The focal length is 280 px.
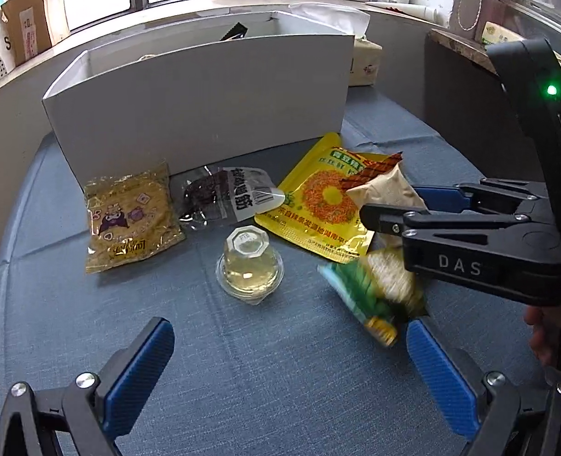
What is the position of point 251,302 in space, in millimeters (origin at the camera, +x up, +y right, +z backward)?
(-48, -19, -178)

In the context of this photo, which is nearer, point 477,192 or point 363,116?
point 477,192

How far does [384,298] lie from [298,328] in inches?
2.24

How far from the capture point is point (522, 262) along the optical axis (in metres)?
0.075

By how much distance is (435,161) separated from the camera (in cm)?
28.7

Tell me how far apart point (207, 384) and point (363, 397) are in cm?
9.2

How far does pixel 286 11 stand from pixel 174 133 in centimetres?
35.3

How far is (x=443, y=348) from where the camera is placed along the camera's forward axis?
0.259 feet

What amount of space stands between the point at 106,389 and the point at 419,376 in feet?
0.550

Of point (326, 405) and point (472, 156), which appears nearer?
point (326, 405)

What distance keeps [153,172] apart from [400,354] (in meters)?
0.244

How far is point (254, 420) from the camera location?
0.131m

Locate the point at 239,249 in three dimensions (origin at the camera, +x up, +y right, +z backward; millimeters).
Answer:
(-13, -25, -170)

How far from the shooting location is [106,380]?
0.212 ft

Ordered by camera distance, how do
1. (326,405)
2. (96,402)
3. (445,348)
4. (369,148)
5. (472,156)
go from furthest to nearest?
(472,156) > (369,148) > (326,405) > (445,348) > (96,402)

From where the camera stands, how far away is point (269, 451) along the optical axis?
119 mm

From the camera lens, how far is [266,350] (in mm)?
158

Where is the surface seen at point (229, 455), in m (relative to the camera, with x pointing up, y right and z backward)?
(-0.124, -0.030, -0.116)

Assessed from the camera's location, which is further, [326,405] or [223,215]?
[223,215]

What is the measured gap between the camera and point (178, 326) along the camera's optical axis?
0.166 meters

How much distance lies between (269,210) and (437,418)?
192 millimetres

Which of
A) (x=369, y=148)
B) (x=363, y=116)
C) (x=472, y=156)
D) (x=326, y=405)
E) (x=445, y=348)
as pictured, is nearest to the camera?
(x=445, y=348)

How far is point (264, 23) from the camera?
1.135 feet
